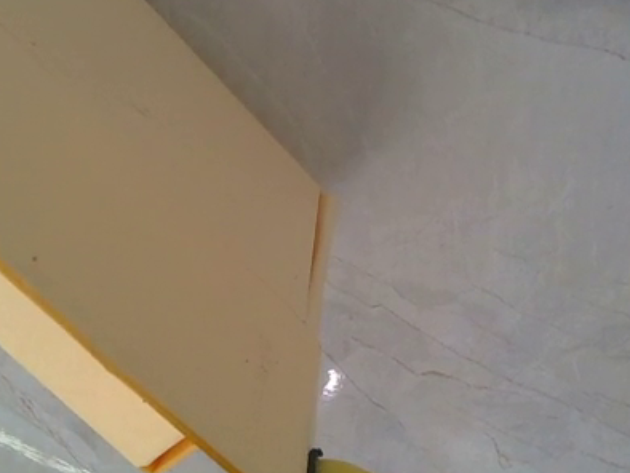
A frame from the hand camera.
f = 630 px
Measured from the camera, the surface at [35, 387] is 0.254 metres away.
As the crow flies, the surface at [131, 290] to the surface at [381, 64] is 0.145 metres.
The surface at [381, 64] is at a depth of 0.203 metres.
